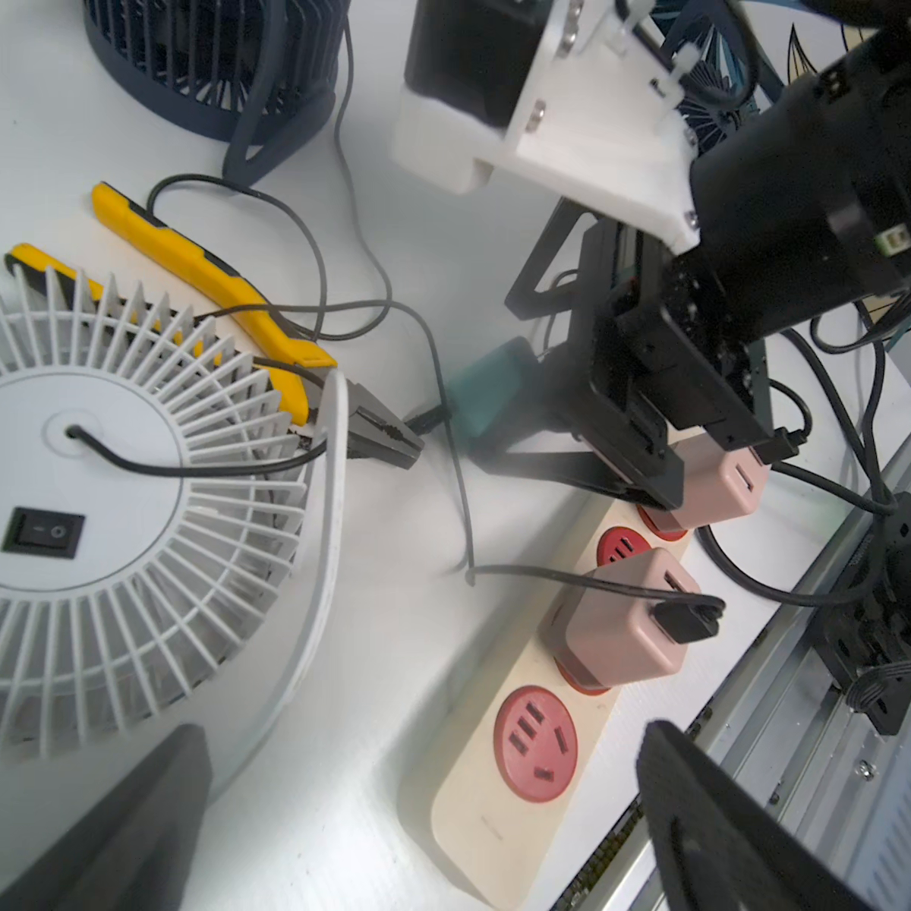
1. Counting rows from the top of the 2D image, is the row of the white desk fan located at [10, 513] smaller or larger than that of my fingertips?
Smaller.
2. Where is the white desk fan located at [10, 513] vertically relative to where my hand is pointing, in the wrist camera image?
Up by 2.0 cm.
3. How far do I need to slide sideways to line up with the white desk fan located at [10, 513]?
Left by 10.0 cm.
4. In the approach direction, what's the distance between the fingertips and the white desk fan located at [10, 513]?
About 4.2 cm.
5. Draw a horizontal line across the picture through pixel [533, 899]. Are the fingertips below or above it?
Above.
